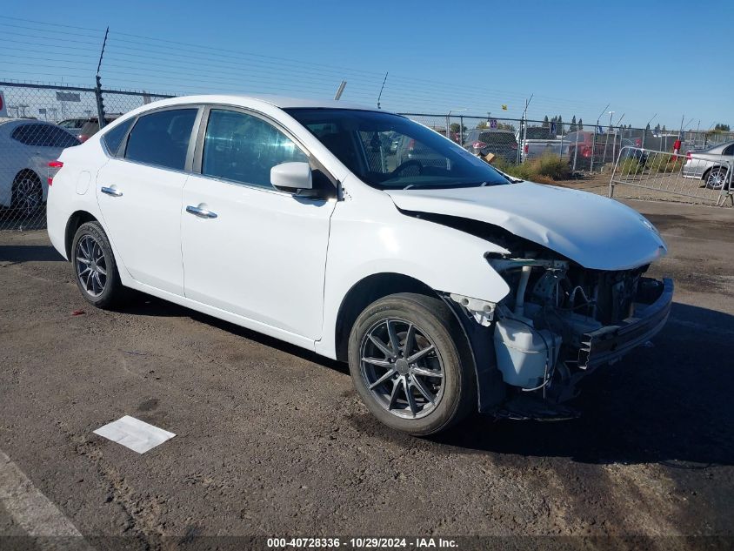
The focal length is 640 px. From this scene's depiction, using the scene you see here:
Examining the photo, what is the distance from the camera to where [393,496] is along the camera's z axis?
2959mm

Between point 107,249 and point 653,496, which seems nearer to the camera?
point 653,496

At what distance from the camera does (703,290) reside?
6.69m

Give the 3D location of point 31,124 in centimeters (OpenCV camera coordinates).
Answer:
(-545, -244, 1047)

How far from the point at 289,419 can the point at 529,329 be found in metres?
1.47

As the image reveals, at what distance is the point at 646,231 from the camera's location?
13.0 feet

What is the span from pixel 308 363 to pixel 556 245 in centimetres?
205

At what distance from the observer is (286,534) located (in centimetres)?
267

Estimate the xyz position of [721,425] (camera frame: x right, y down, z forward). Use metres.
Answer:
(2.04, 0.86, 3.71)

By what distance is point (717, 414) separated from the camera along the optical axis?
3.84m

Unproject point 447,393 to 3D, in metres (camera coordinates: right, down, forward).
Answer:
(0.41, 0.60, 3.26)

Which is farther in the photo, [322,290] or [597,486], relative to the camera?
[322,290]

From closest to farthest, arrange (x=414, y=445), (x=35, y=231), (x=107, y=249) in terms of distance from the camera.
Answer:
(x=414, y=445), (x=107, y=249), (x=35, y=231)

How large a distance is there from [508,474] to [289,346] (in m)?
2.15

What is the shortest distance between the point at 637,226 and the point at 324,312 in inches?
76.9

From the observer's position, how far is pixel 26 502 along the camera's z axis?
2.84m

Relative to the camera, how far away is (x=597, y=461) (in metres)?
3.31

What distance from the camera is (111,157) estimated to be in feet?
17.2

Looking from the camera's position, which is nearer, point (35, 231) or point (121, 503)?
point (121, 503)

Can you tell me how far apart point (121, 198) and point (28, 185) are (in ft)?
21.4

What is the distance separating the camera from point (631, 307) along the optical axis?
12.3ft

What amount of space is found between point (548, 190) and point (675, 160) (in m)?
14.4

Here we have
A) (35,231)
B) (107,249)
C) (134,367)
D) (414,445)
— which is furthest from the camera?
(35,231)
